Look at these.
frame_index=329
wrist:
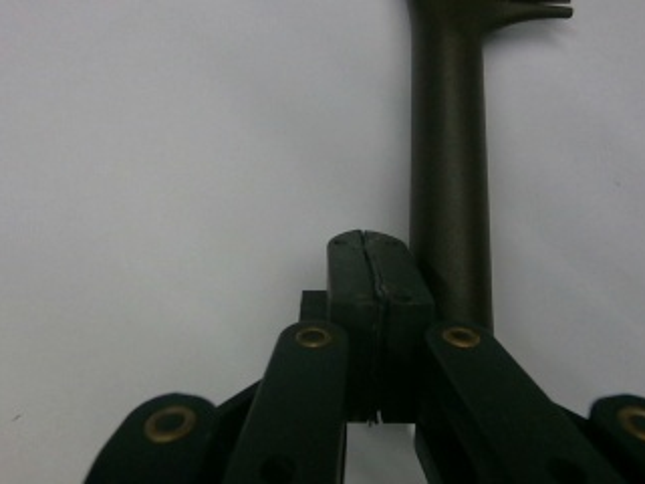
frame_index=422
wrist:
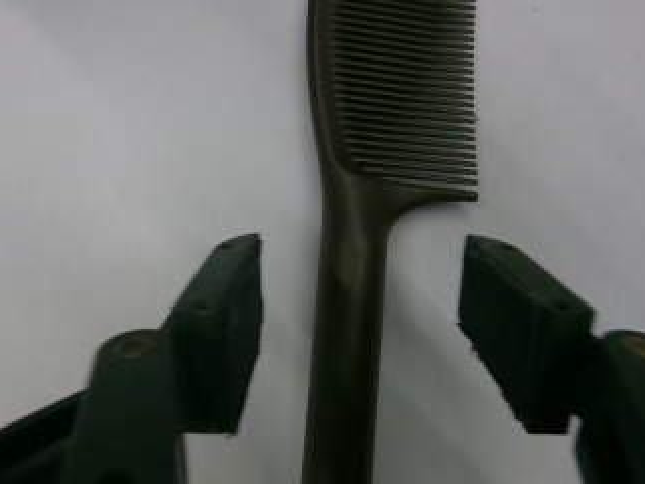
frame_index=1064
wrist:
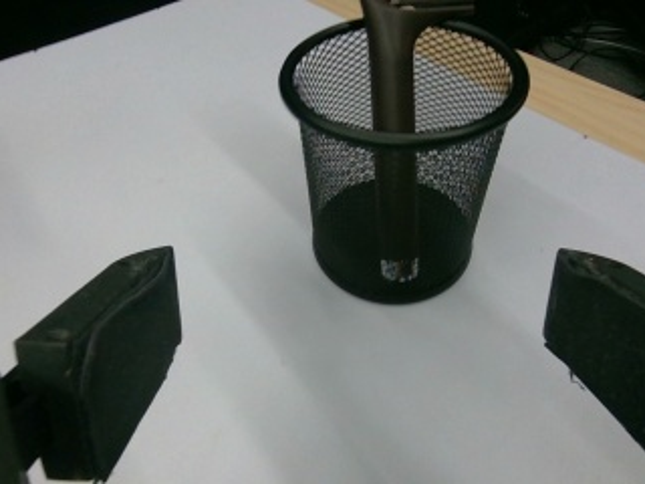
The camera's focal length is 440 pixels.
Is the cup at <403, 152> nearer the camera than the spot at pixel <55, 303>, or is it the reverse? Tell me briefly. It looks like the cup at <403, 152> is nearer.
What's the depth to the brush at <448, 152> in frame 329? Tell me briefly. The depth is 10.5 cm.
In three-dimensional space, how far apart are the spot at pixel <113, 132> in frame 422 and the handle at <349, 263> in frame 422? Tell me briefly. Looks like 8.2 cm.
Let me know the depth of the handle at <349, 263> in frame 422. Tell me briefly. Approximately 11.7 cm.
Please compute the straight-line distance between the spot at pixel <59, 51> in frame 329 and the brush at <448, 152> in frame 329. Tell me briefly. Straight line: 12.1 cm.
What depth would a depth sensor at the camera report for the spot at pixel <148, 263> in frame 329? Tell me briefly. It's 11.9 cm away.
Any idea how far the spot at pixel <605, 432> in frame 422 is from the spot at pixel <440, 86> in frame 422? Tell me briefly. Approximately 10.3 cm.
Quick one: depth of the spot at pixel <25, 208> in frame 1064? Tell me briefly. The spot at pixel <25, 208> in frame 1064 sits about 27.4 cm away.
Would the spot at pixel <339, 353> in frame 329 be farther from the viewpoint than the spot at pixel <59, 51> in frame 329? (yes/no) no
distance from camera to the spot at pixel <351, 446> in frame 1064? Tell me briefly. It's 17.1 cm away.
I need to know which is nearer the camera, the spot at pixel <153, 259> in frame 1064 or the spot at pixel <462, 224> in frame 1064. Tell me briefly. The spot at pixel <153, 259> in frame 1064 is nearer.
